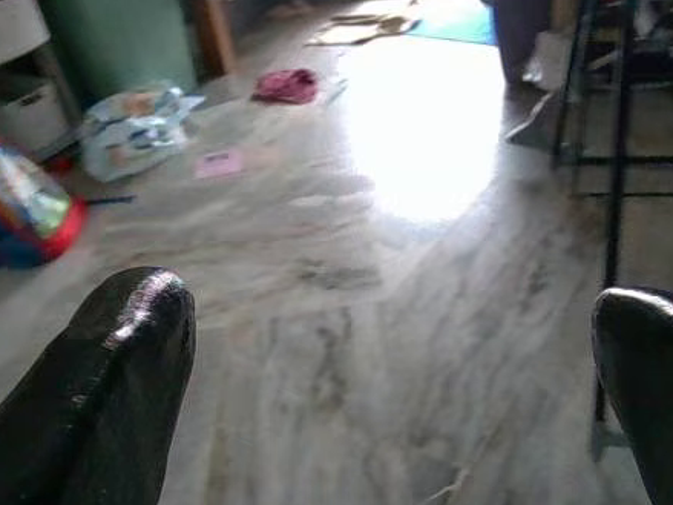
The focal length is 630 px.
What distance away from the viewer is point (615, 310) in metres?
0.093

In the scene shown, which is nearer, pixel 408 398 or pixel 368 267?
pixel 408 398

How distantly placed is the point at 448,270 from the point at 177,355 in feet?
3.740

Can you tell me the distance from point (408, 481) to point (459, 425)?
118 millimetres

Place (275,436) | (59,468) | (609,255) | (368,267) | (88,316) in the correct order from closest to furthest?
(59,468) → (88,316) → (609,255) → (275,436) → (368,267)

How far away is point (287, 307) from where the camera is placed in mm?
1184

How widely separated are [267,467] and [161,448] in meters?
0.887

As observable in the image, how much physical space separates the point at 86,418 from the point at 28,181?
4.960 feet

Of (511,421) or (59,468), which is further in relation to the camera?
(511,421)

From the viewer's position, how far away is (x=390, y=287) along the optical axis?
1188 millimetres

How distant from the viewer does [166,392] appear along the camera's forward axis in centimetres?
8.7

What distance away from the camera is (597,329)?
0.100 meters

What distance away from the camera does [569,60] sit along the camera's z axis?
46.39 inches

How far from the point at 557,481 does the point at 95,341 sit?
891mm

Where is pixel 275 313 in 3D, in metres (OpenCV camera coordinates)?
(-0.115, 0.116, 1.177)

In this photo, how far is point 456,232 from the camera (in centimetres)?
129.1

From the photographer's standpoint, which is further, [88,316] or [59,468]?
[88,316]

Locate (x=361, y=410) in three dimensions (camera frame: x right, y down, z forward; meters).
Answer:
(0.039, 0.249, 0.977)

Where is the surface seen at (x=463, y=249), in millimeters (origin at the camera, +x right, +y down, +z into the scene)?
(256, -5, 1248)

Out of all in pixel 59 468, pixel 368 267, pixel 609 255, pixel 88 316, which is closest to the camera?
pixel 59 468

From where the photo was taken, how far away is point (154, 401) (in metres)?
0.082

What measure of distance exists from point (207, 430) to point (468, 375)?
42.5cm

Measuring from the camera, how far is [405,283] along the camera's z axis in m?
1.194
